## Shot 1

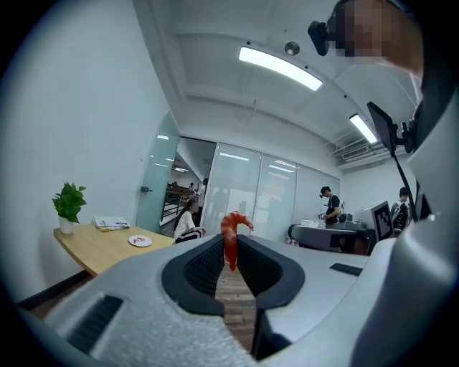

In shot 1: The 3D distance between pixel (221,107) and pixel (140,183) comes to 2.59 m.
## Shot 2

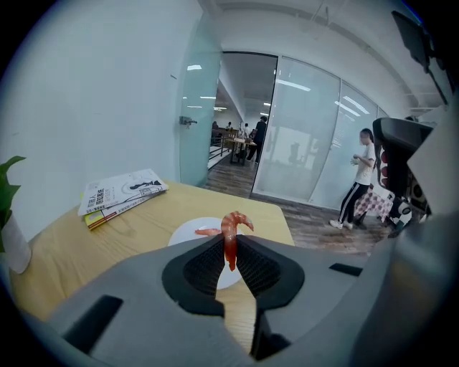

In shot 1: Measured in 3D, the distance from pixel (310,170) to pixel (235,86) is 3.01 m.
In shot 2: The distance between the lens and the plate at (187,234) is 0.20 m.
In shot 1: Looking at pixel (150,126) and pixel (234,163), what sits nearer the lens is pixel (150,126).
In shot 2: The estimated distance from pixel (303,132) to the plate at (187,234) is 1.93 m.
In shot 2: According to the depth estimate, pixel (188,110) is 0.96 m from the camera.
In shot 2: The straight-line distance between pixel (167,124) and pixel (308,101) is 1.93 m.
